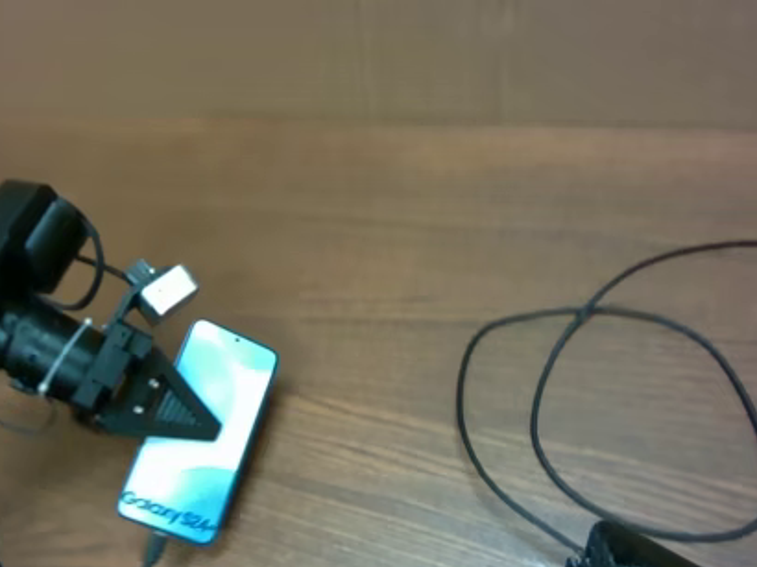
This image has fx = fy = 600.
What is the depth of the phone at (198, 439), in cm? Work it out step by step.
Physical size ≈ 15.5 cm
Edges: (162, 530), (240, 335)
Size in pixels = √((240 - 162)² + (530 - 335)²) = 210 px
Depth = focal length × physical size / size in pixels = 600 × 15.5 / 210 = 44.3 cm
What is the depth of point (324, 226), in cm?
63.5
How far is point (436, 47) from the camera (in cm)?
62.8
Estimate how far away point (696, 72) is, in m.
0.56
